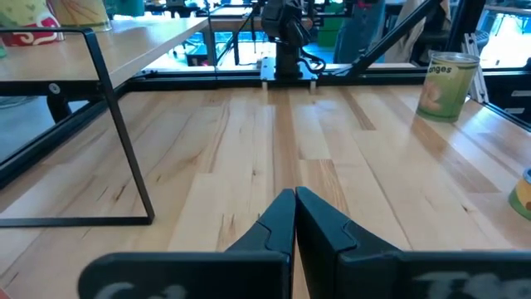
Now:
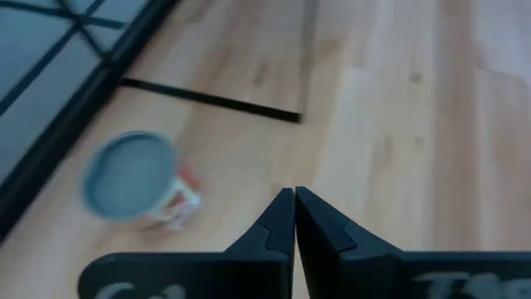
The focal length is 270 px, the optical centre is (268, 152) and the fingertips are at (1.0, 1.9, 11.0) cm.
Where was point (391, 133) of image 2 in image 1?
[234, 214]
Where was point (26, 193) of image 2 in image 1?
out of view
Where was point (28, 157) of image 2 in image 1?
out of view
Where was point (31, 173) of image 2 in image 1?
out of view
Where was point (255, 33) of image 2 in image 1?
[122, 163]
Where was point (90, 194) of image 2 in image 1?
out of view
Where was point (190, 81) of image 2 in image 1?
[44, 210]
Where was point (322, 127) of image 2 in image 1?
[172, 223]
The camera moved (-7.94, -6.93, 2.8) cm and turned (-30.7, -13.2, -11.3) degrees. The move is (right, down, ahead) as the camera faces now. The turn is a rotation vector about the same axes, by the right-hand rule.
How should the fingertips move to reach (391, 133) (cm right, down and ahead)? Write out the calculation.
Match in image 1: (234, 214)
Lens distortion: small
Corrected for the turn = (234, 214) rotated by (30.7, 13.2, 11.3) degrees = (301, 64)
Parallax in x = 301 − 391 = -90 px
Pixels from centre = 301 − 268 = 33 px
Depth = (focal length × move right − pixels from centre × move ahead) ÷ parallax = (270 × (-7.94) − 33 × 2.8) ÷ (-90) = (-2143.8 − 92.4) ÷ (-90) = -2236.2 ÷ (-90) = 24.8 cm
Right of the camera = (x − centre x) × depth ÷ focal length = (391 − 268) × 24.8 ÷ 270 = 11.3 cm
Down from the camera = (y − centre y) × depth ÷ focal length = (133 − 152) × 24.8 ÷ 270 = -1.7 cm
Offset = (right, down, depth) − fingertips = (11.3, -1.7, 24.8) − (1.0, 1.9, 11.0) = (10.3, -3.6, 13.8) cm
If I closed now, would that point be between the fingertips? no
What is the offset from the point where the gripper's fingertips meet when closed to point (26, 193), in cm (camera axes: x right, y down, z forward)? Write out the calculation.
Match in image 1: out of view, so can't triangulate
Depth by eye ≈ 22.6 cm
Right of the camera ≈ -20.5 cm
Down from the camera ≈ 3.5 cm
Offset = (right, down, depth) − fingertips = (-20.5, 3.5, 22.6) − (1.0, 1.9, 11.0) = (-21.5, 1.6, 11.6) cm
If I closed now, would that point be between the fingertips? no
